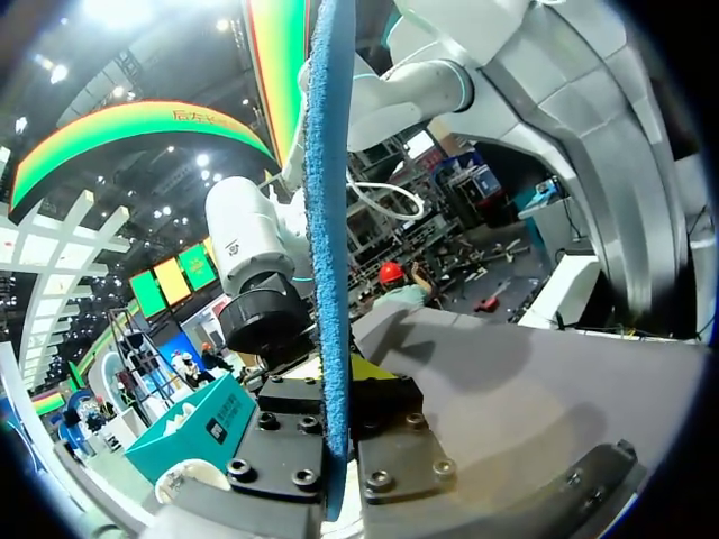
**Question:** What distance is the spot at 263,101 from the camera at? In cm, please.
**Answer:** 362.5 cm.

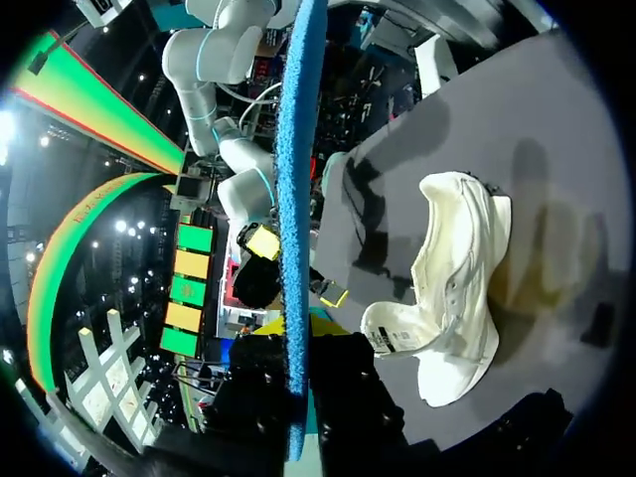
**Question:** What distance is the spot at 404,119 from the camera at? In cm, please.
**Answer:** 41.8 cm.

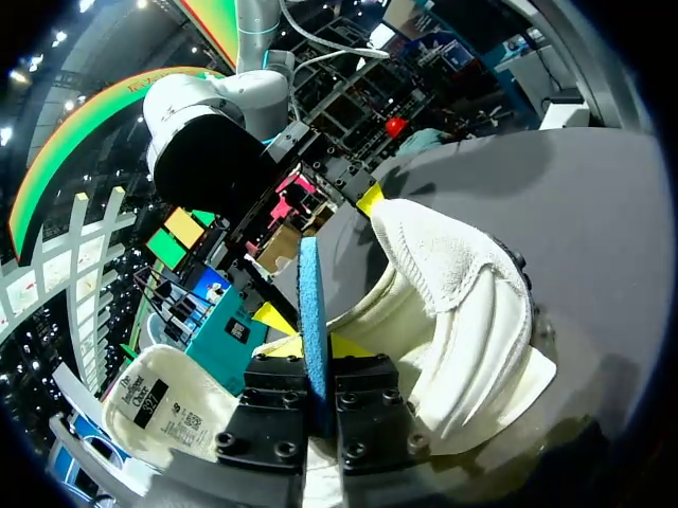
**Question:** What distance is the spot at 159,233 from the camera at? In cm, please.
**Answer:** 548.6 cm.

